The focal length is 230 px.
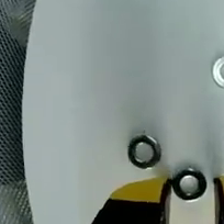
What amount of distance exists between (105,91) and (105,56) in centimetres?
2.2

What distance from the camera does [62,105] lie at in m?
0.146

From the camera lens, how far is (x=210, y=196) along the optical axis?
0.378ft

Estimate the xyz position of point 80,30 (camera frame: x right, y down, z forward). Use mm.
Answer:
(-23, -53, 148)

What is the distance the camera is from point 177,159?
12.2 centimetres

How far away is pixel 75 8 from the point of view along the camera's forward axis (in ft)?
0.499

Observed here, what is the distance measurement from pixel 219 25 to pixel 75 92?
97 mm

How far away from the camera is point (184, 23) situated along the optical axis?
0.128 meters

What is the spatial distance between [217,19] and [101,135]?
0.098 metres

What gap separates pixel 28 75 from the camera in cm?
15.8

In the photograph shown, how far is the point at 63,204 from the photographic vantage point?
0.465ft

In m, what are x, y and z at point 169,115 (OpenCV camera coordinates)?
(0.032, 0.002, 0.126)

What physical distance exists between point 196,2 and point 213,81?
0.173ft

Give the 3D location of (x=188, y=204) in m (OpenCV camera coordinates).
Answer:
(0.039, 0.053, 0.119)

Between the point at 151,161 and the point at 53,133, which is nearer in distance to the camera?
the point at 151,161

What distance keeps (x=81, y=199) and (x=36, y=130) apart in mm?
52

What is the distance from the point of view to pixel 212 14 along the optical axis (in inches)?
4.83

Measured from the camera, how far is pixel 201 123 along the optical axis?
4.72 inches

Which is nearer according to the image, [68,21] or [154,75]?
[154,75]

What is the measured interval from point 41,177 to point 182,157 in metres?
0.092

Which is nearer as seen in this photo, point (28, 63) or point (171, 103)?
point (171, 103)
